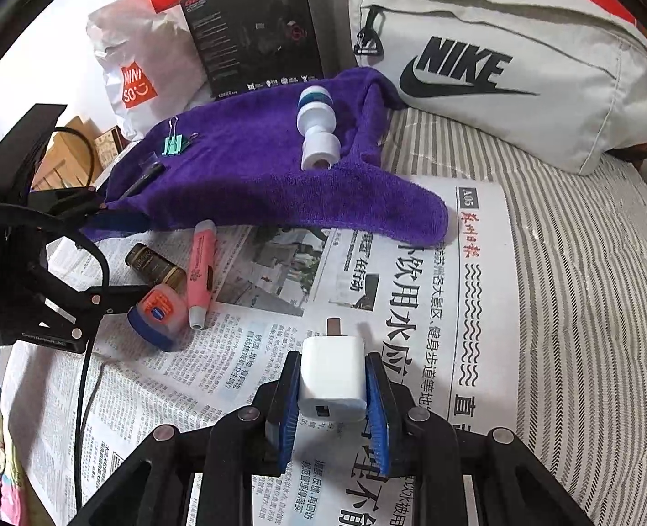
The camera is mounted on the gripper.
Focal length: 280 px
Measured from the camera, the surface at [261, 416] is 7.2 centimeters away.
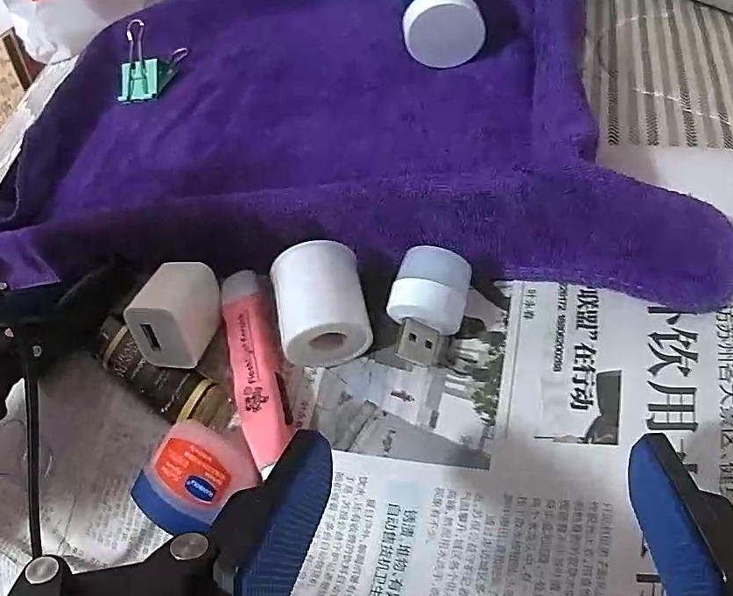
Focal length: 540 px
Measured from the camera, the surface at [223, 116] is 27.2 centimeters away.
